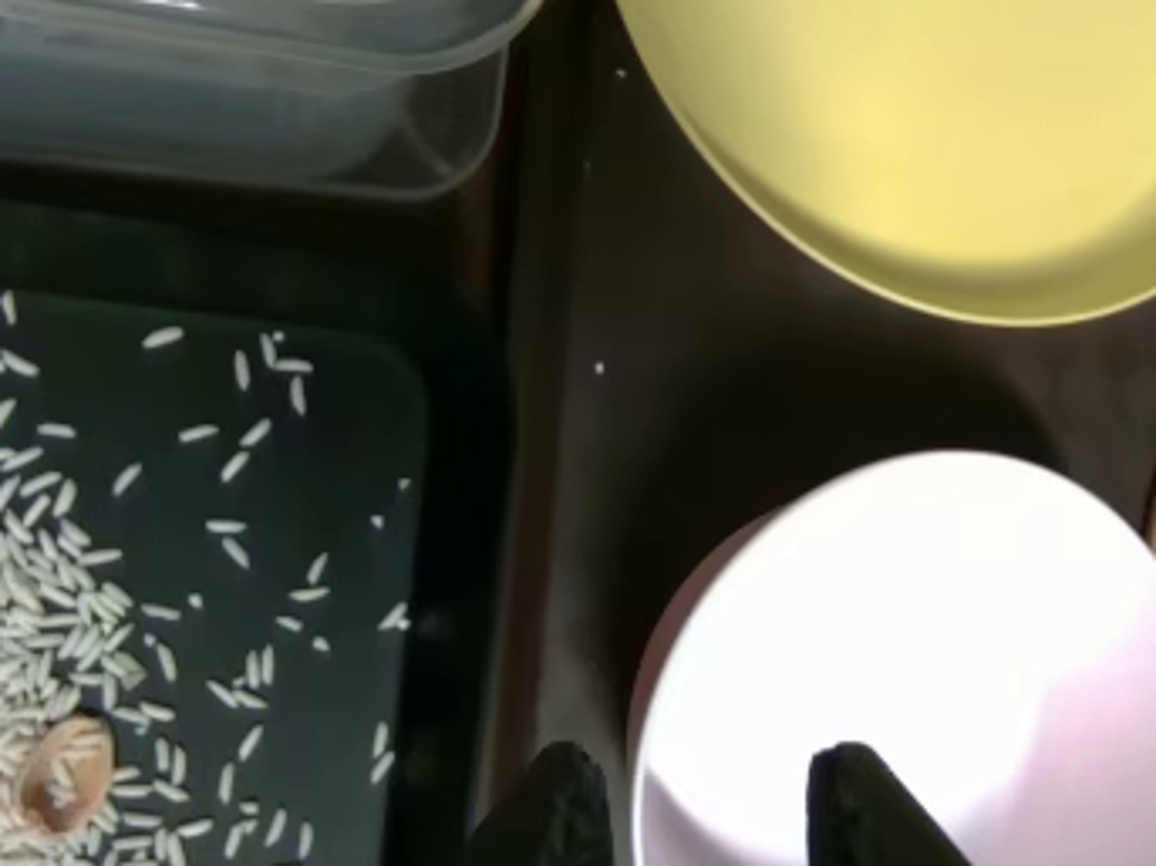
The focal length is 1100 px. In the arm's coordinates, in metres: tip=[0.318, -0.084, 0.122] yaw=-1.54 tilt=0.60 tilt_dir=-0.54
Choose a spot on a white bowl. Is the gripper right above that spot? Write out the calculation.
White bowl: at (935, 618)
Spot straight below the gripper: (471, 607)
Gap right in the picture ~ 0.099 m
Gap up in the picture ~ -0.005 m
Picture right, in the arm's axes = (cos(yaw), sin(yaw)) = (cos(-1.54), sin(-1.54)) = (0.031, -1.000)
Picture up, in the arm's axes = (-sin(yaw), cos(yaw)) = (1.000, 0.031)
Move = gap right * picture right + gap up * picture up = 0.099 * (0.031, -1.000) + (-0.005) * (1.000, 0.031) = (-0.002, -0.099) m
Target = tip + move = (0.318, -0.084) + (-0.002, -0.099) = (0.316, -0.183) m
Distance to move = sqrt((-0.002)**2 + (-0.099)**2) = 0.099 m
Lined up (within 0.02 m)? 0.099 >= 0.02, so no
